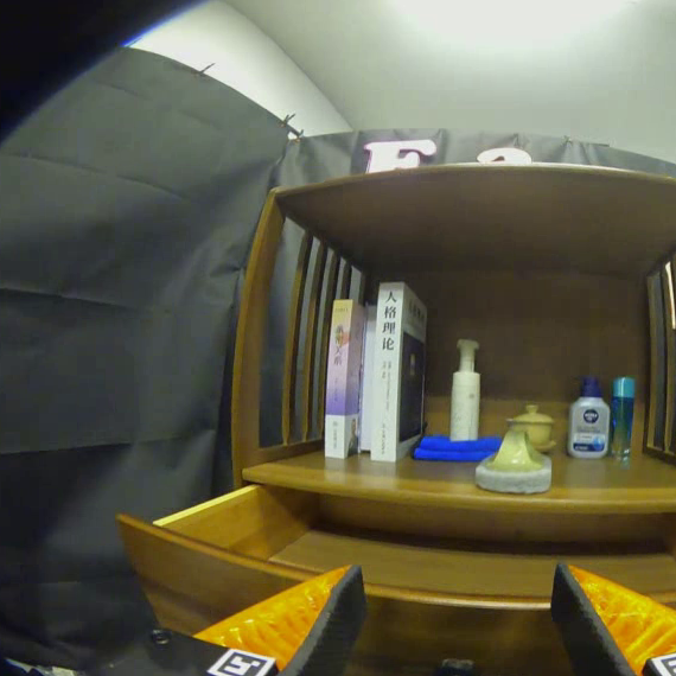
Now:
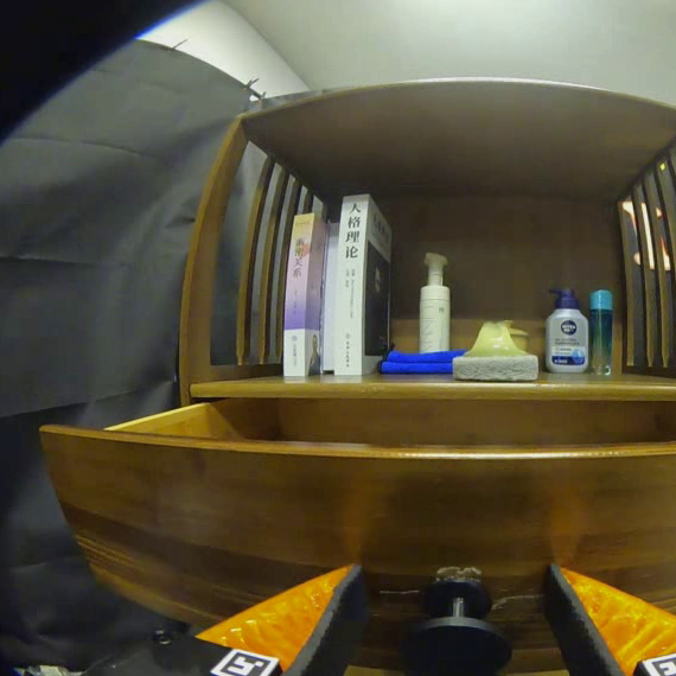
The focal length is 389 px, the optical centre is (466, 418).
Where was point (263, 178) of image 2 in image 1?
[303, 253]
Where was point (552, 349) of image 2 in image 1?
[574, 436]
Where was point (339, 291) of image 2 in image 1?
[376, 380]
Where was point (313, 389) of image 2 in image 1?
[352, 490]
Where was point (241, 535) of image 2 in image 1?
hidden
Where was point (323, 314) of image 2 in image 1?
[361, 399]
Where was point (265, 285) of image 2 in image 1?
[308, 360]
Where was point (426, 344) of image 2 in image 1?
[456, 429]
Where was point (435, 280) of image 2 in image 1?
[467, 366]
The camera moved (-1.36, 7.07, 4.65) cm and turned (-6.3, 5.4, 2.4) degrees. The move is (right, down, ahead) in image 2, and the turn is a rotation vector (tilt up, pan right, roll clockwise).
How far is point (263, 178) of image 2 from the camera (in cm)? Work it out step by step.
In image 1: (303, 253)
Lens distortion: too large to triangulate
Estimated depth ≈ 36.1 cm
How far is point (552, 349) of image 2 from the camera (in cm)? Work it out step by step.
In image 1: (574, 436)
Lens distortion: too large to triangulate
Estimated depth ≈ 54.0 cm
